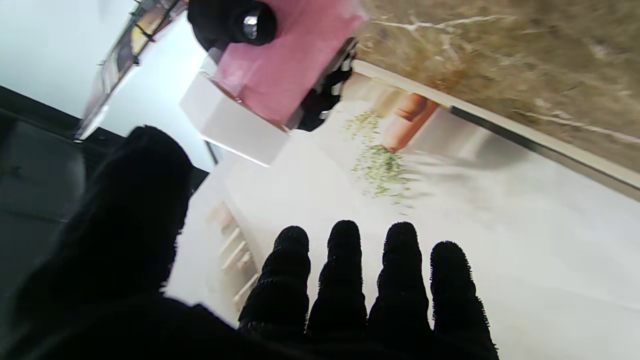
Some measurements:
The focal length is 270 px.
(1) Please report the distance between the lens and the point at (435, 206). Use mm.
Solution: 578 mm
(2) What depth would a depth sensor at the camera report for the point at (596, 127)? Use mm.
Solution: 326 mm
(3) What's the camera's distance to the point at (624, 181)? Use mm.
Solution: 384 mm
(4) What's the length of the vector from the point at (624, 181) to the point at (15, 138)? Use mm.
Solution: 4428 mm
